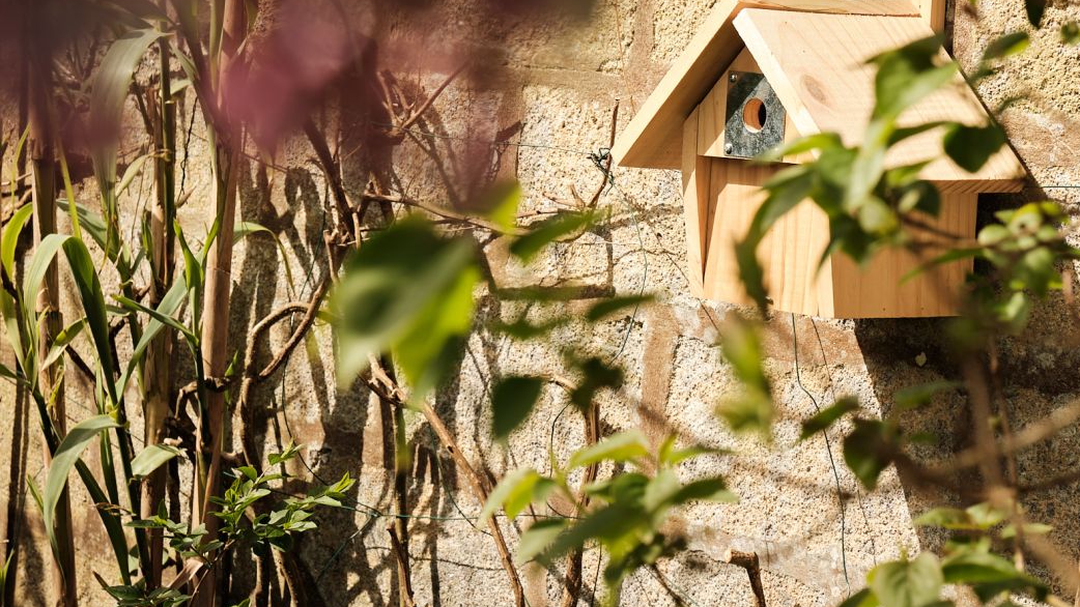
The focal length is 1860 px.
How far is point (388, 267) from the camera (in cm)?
68.3
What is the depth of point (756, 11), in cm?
131.1
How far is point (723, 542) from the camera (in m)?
1.501
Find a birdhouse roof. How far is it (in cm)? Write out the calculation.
Position in the image: (812, 83)
Opposite edges: (678, 62), (985, 111)
Apparent span = sqrt((985 - 678)^2 + (111 - 62)^2) = 311 px
Physical span: about 22.0 cm
Depth = focal length * physical span / apparent span = 1860 * 22.0 / 311 = 131.6 cm
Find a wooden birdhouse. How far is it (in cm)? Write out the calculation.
Position in the image: (799, 97)
Opposite edges: (694, 37), (957, 308)
Apparent span = sqrt((957 - 694)^2 + (308 - 37)^2) = 378 px
Physical span: about 27.0 cm
Depth = focal length * physical span / apparent span = 1860 * 27.0 / 378 = 132.9 cm
